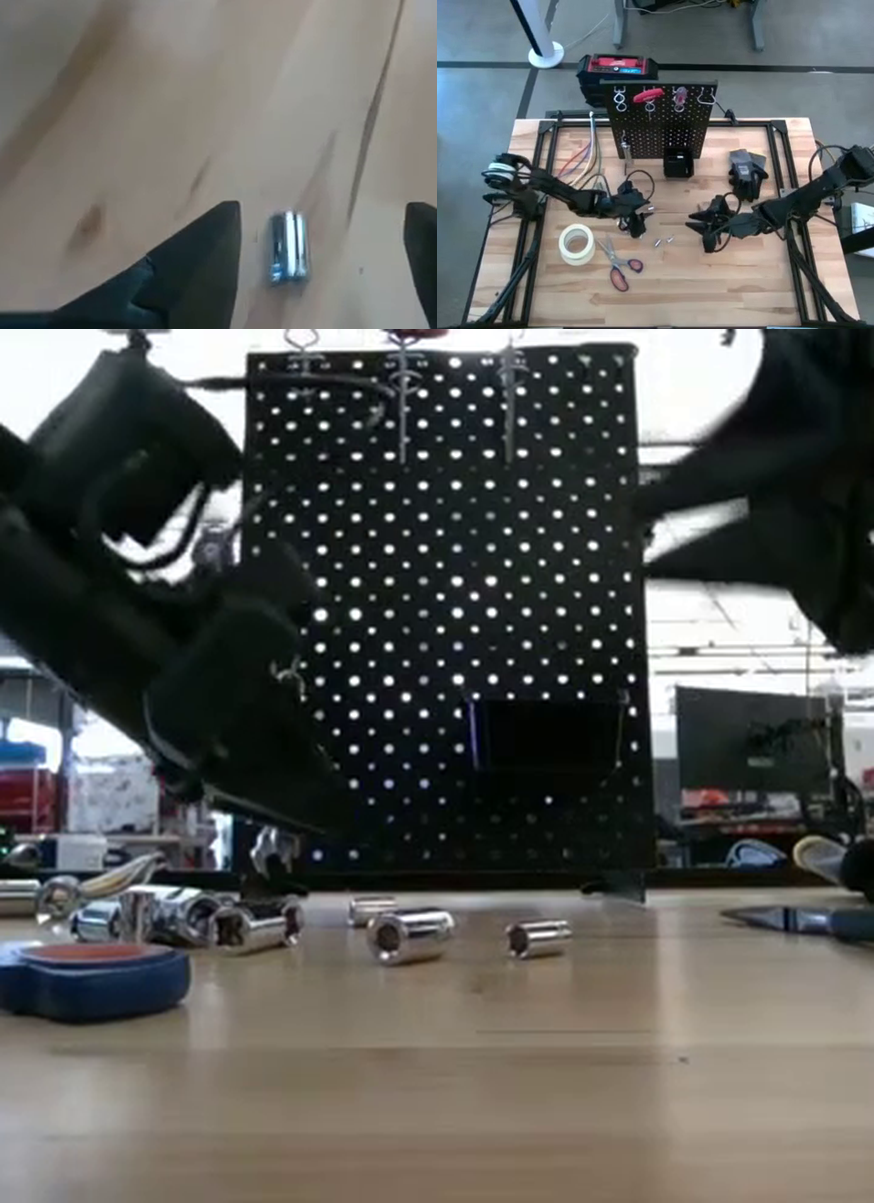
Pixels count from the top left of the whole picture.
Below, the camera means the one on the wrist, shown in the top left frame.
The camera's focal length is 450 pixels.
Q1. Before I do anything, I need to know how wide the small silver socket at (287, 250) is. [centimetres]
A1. 1.2 cm.

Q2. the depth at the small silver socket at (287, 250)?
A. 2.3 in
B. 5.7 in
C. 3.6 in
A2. B. 5.7 in

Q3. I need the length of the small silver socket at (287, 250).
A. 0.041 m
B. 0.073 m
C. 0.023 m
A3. C. 0.023 m

